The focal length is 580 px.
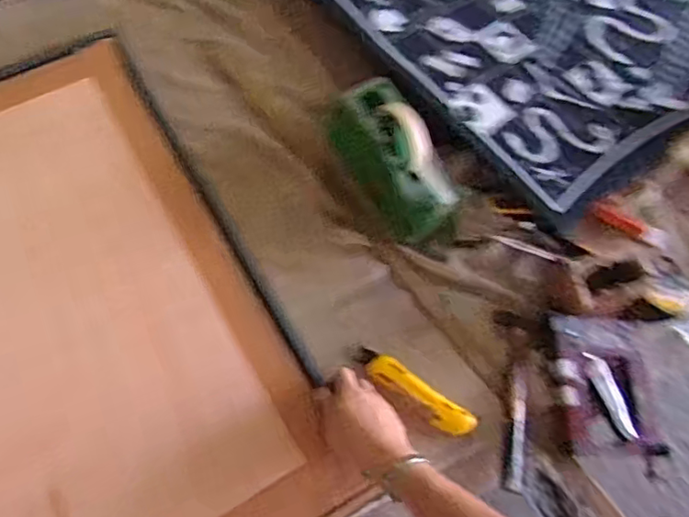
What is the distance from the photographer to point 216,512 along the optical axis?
645mm

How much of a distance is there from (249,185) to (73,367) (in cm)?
32.9

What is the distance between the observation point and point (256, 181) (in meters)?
0.787

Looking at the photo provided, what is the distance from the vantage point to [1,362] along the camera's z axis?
0.674 metres

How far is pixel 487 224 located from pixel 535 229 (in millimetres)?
58

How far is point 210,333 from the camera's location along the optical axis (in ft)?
2.266

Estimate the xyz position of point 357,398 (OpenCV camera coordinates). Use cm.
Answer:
(0.8, 14.6, 63.1)

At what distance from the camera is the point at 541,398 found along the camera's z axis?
745mm

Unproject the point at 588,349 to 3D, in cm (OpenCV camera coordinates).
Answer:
(28.2, 10.6, 76.3)

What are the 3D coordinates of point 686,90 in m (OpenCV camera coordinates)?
(0.512, -0.263, 0.976)

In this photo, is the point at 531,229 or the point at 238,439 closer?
the point at 238,439

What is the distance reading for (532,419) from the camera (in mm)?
740

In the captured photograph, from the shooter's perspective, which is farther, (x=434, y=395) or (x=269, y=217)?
(x=269, y=217)

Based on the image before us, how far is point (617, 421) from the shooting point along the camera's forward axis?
29.81 inches

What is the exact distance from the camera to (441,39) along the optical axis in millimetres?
883

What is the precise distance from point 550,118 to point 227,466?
636mm

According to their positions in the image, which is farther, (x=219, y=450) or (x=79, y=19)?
(x=79, y=19)

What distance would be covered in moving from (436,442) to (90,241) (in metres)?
0.495

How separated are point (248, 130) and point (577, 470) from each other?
1.891ft

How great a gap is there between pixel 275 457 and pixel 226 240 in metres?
0.265

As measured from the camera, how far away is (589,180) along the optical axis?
0.834m
